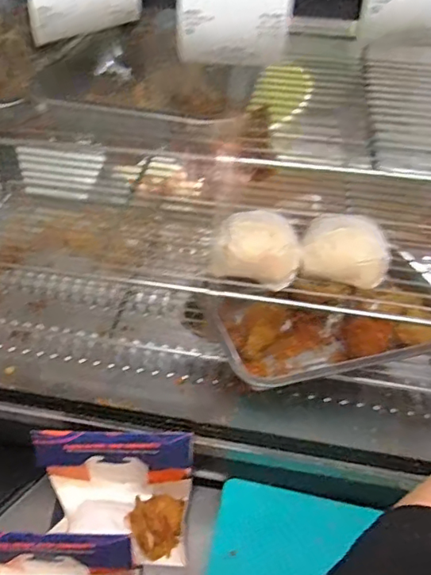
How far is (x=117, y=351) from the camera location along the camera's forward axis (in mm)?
692

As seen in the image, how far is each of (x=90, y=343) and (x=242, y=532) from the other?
311 millimetres

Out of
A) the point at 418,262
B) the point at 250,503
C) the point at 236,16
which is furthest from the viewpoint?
the point at 418,262

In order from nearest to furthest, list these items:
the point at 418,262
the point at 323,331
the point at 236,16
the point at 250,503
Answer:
the point at 236,16 → the point at 250,503 → the point at 323,331 → the point at 418,262

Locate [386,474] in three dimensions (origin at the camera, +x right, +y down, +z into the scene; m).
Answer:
(0.187, 0.210, 0.586)

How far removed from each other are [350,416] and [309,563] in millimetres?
179

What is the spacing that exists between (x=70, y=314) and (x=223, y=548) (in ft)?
1.343

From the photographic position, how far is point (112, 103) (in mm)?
514

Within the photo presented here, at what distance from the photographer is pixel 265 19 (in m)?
0.411

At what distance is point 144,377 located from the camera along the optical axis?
26.47 inches

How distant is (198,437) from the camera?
1.960ft

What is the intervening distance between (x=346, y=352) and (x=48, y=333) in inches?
15.44

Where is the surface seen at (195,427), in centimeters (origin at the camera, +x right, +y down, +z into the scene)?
(-2.4, 16.5, 59.9)

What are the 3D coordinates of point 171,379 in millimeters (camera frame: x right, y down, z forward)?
(-59, 122, 674)

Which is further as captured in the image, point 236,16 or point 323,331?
point 323,331

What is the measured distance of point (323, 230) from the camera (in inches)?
21.36

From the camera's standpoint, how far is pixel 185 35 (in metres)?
0.427

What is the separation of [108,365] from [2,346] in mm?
149

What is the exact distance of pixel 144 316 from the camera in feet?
2.503

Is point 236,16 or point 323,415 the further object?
point 323,415

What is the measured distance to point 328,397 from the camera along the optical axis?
0.654m

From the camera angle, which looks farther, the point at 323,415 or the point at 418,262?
the point at 418,262

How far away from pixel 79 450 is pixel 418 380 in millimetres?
426
